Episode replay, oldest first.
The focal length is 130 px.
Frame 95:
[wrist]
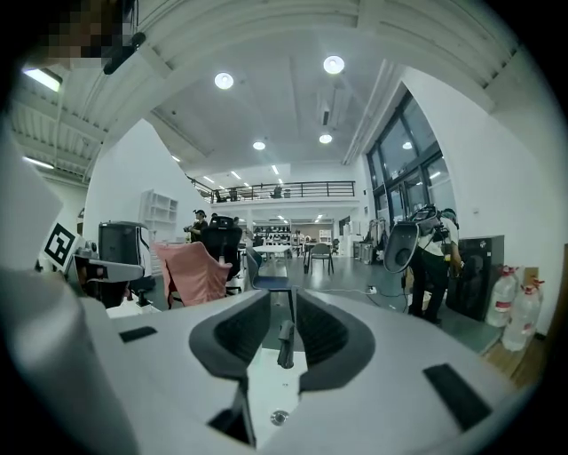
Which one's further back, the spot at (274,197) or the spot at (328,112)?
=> the spot at (274,197)
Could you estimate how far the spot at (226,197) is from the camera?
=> 6.78 m
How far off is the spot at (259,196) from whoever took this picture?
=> 6.75 m
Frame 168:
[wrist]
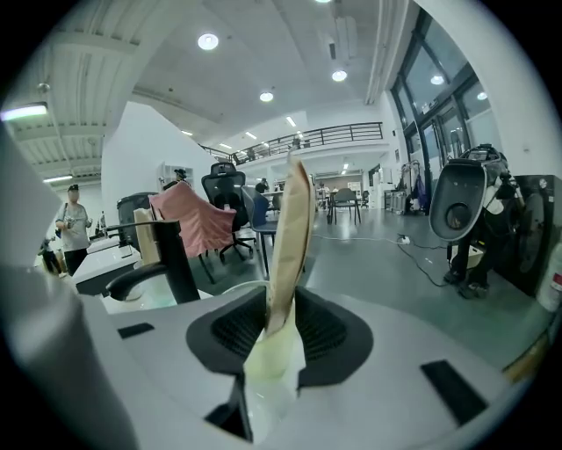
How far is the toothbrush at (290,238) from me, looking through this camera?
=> 0.09 m
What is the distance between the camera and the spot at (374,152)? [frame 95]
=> 4.32 m
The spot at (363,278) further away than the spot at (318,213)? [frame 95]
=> no
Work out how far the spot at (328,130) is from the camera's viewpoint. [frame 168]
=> 4.78 m
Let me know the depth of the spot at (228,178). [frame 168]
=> 1.45 m
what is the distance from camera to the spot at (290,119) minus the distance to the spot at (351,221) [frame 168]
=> 2.31 m
